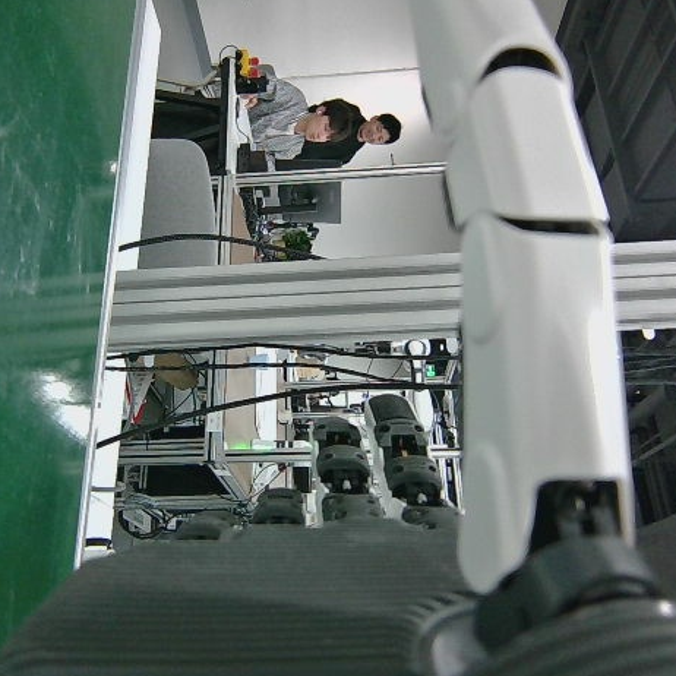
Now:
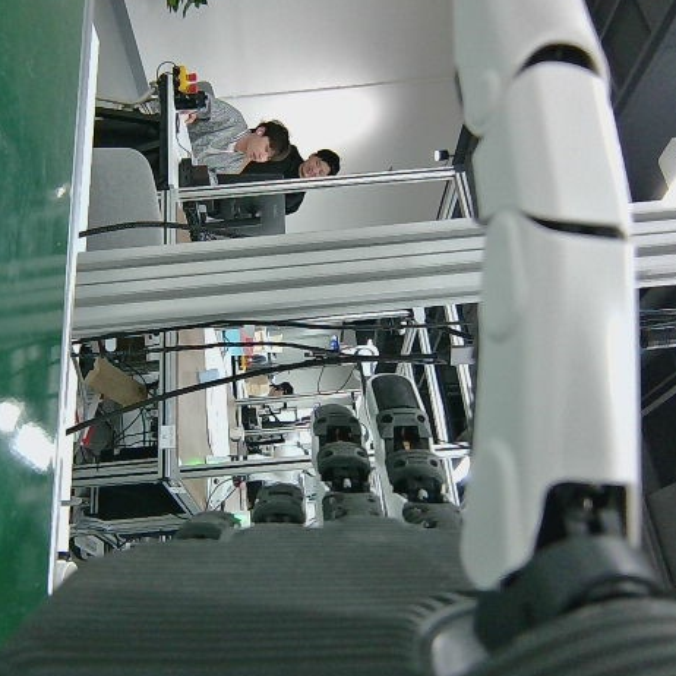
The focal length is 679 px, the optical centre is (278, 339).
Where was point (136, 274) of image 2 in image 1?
[174, 294]
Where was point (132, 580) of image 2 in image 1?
on the gripper
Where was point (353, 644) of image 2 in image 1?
on the gripper
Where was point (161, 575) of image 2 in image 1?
on the gripper
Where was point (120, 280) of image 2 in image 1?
[159, 299]
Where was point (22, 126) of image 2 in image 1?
[59, 180]
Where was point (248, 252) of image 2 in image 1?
[283, 277]
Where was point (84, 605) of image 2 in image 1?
on the gripper
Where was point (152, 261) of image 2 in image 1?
[190, 282]
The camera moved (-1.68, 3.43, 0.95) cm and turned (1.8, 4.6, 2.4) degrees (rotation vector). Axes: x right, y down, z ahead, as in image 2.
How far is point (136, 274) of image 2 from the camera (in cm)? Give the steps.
Same point in image 1: (174, 294)
Lens distortion: small
With the camera's turn undone = (174, 294) rotated by (-1.8, -4.6, -2.4) degrees = (116, 320)
Shift in y = 320 − 274 = 46 px
Pixels from centre = 320 − 339 = -19 px
Depth = (focal length × move down − pixels from centre × move ahead) ÷ shift = (679 × 3.43 − (-19) × 0.95) ÷ 46 = (2328.97 − (-18.05)) ÷ 46 = 2347.02 ÷ 46 = 51.0 cm
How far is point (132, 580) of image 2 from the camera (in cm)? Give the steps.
Same point in image 1: it moves with the camera, so can't triangulate
Depth ≈ 7.9 cm
